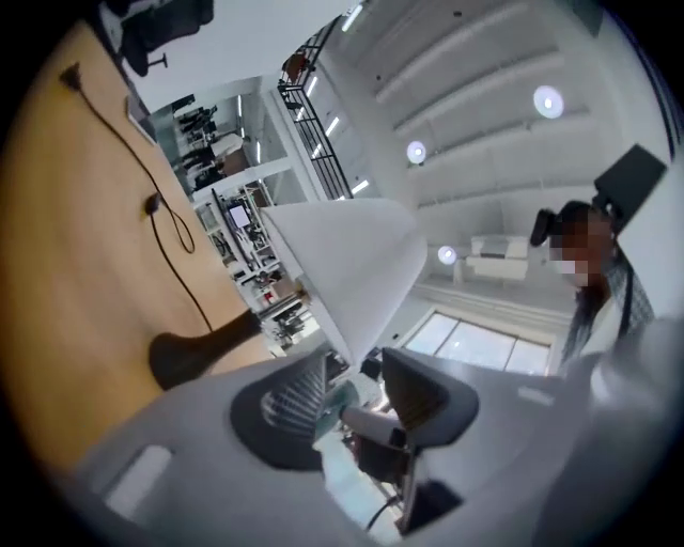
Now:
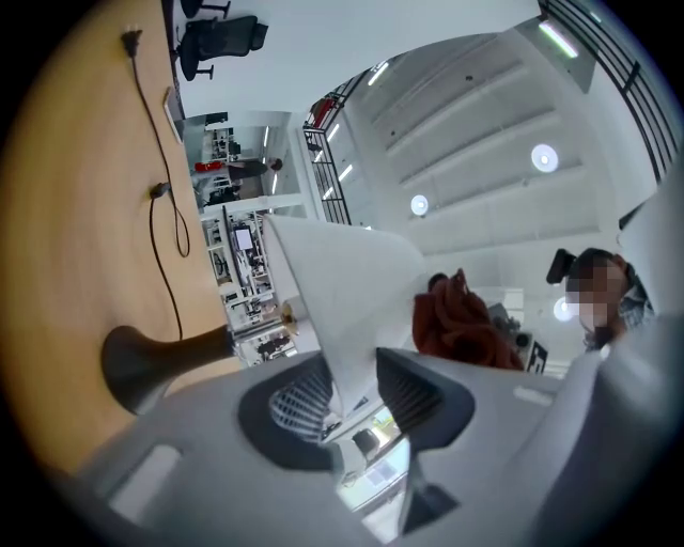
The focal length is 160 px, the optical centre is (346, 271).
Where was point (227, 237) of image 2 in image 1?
[222, 218]
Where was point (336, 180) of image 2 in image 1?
[323, 135]
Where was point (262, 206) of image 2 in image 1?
[250, 178]
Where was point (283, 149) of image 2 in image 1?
[261, 114]
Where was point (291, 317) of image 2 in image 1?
[303, 291]
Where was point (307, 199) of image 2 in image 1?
[295, 161]
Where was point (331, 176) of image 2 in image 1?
[318, 133]
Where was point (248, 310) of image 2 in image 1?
[258, 283]
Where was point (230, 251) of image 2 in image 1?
[228, 231]
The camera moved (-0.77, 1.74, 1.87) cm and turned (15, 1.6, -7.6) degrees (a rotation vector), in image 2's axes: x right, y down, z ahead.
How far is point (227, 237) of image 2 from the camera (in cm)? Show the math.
Match in image 1: (222, 218)
Lens distortion: too large to triangulate
Estimated depth: about 121.3 cm
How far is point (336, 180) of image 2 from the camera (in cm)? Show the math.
Match in image 1: (323, 135)
Lens distortion: too large to triangulate
Estimated depth: about 434.3 cm
